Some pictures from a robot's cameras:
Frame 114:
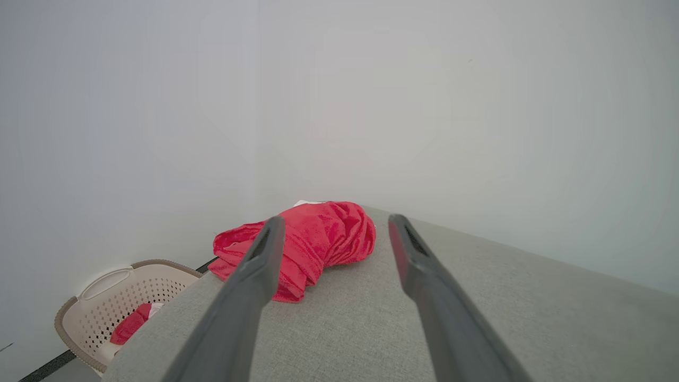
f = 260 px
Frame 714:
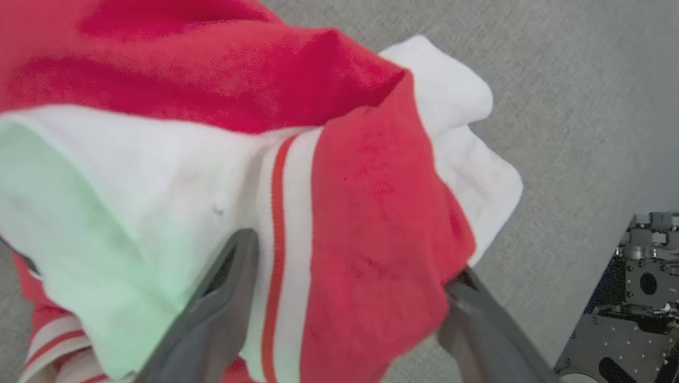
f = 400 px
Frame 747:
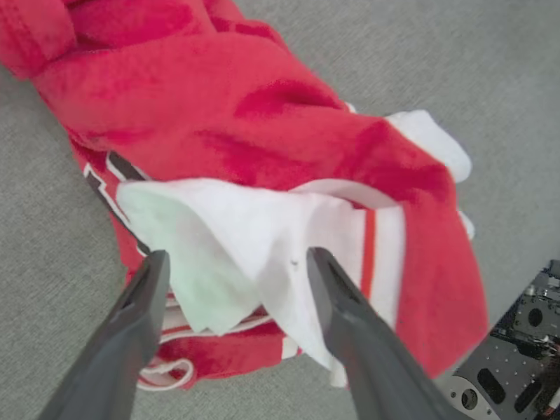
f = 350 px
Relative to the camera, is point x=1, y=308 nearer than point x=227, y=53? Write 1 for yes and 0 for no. 0
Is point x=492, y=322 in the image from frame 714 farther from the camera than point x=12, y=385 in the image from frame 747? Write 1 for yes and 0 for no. 0
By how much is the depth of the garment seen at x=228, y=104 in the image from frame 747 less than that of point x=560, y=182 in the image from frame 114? 45.3 cm
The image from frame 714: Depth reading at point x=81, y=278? 10.0 cm
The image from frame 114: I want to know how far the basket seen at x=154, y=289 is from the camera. 62.2 cm
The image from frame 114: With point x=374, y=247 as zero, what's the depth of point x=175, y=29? 14.8 cm
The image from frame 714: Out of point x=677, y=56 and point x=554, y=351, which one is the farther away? point x=677, y=56
